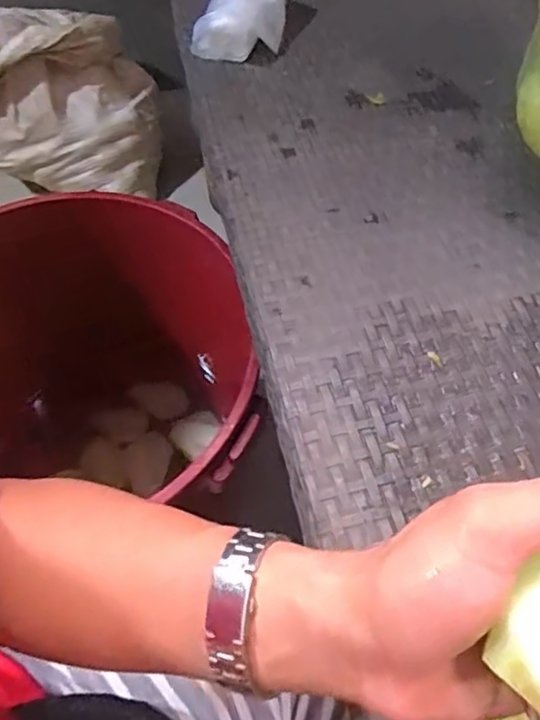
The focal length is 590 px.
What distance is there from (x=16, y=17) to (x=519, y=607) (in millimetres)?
1514

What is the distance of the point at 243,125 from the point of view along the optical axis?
0.57 metres

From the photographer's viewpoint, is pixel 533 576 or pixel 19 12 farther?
pixel 19 12

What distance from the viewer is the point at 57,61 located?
3.698 feet

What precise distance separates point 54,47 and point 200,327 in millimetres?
644

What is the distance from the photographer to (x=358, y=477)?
1.307ft

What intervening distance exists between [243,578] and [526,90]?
0.46 meters

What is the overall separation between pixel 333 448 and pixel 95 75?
1.11 m

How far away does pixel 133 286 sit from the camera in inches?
34.39

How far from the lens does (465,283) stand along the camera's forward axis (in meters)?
0.48

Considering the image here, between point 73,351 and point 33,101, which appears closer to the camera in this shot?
point 73,351

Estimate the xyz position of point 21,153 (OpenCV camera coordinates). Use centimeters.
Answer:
(-52.5, -44.3, 121.8)

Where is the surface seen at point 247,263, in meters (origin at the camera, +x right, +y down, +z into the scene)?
(-0.018, -0.083, 0.486)

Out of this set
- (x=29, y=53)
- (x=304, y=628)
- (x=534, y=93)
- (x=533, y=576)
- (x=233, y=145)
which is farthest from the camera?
(x=29, y=53)

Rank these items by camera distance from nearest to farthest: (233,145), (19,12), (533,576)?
(533,576) < (233,145) < (19,12)

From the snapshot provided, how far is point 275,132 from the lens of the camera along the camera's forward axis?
55.7 cm

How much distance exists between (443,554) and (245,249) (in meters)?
0.33

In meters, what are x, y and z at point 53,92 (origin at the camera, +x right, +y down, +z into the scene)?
(-0.449, -0.557, 1.171)

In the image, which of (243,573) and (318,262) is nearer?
(243,573)

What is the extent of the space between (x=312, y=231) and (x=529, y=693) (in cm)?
36.8

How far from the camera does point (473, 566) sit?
0.682 feet

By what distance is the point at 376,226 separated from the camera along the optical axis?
1.649ft

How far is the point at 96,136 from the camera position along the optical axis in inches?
48.65
